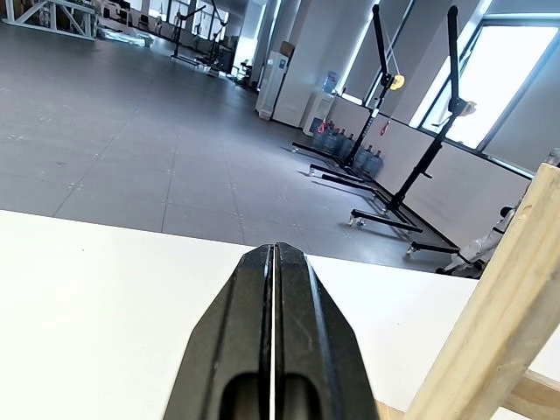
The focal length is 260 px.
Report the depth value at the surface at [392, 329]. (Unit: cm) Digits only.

36

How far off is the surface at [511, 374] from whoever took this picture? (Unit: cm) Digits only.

12

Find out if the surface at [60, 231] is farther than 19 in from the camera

no

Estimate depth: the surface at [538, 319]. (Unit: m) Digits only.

0.11

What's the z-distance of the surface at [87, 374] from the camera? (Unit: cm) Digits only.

20

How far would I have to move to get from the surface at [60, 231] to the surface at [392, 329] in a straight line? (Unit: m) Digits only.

0.42

